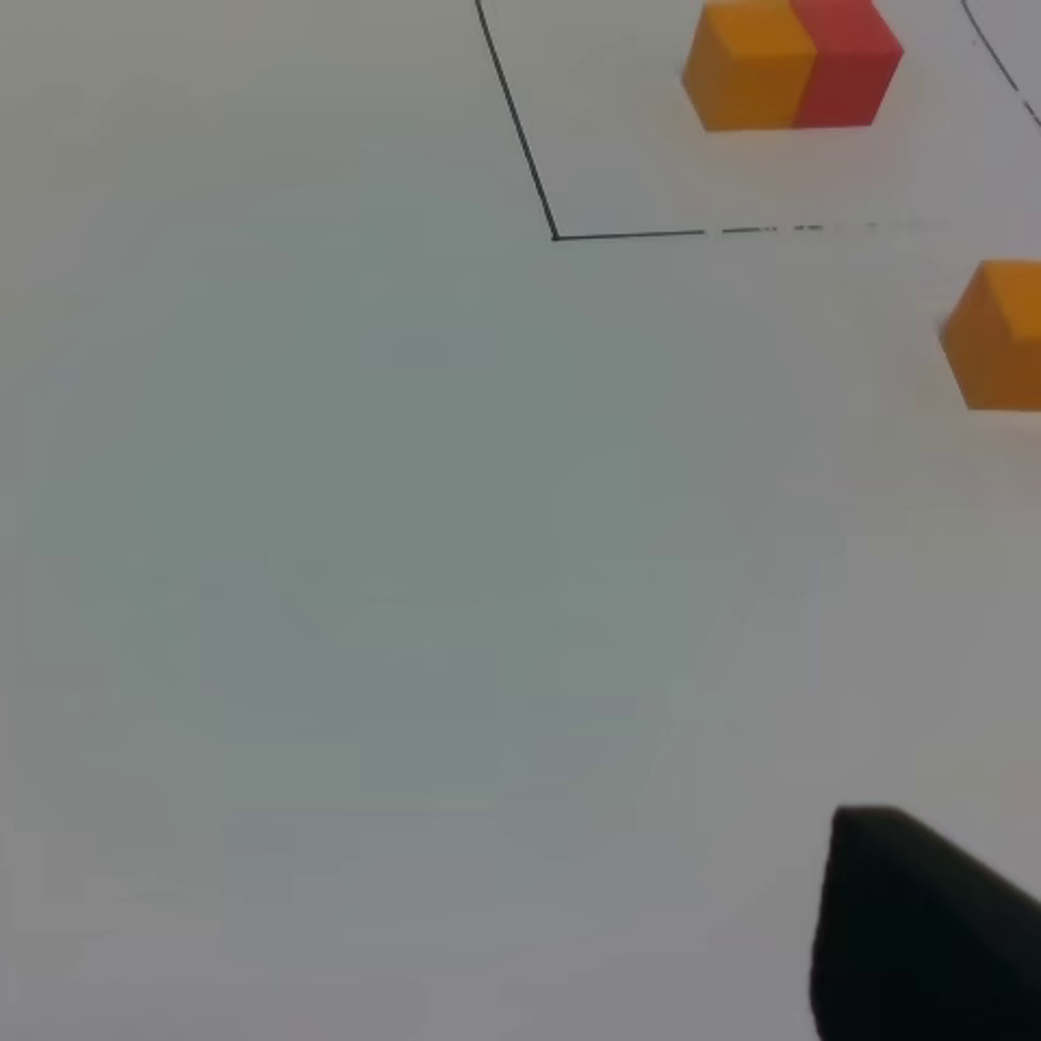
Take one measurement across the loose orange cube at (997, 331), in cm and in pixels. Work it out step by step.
Real size ≈ 5.2 cm
Endpoints: (997, 261), (997, 408)
Apparent size = 408 − 261 = 147 px
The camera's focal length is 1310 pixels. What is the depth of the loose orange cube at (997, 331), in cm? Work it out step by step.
Depth = focal length × real size / apparent size = 1310 × 5.2 / 147 = 46.3 cm
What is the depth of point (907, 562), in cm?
42.5
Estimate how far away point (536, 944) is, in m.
0.33
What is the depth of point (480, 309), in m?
0.49
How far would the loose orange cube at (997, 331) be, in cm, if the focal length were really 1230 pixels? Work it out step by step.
Depth = focal length × real size / apparent size = 1230 × 5.2 / 147 = 43.5 cm
